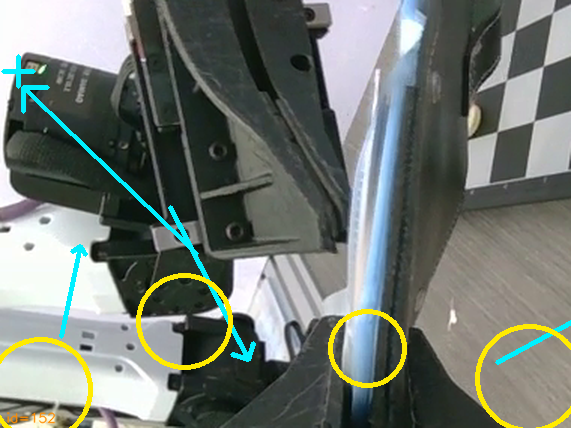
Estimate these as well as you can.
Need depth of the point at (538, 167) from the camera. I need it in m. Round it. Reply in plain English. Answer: 0.36 metres, roughly.
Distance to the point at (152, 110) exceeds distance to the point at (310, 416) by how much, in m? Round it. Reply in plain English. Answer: The point at (152, 110) sits 0.16 metres further back.
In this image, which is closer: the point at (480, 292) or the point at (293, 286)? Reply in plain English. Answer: Going with the point at (480, 292).
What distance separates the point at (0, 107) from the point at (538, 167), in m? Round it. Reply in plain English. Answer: Around 0.56 metres, point to point.
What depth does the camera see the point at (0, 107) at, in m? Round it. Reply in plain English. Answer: Its depth is about 0.71 metres.
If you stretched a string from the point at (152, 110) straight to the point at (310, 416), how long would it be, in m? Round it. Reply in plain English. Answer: Straight line: 0.18 metres.
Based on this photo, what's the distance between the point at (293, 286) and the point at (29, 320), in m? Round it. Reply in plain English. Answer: Looks like 0.33 metres.
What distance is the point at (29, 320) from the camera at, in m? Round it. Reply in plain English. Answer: 0.48 metres, roughly.
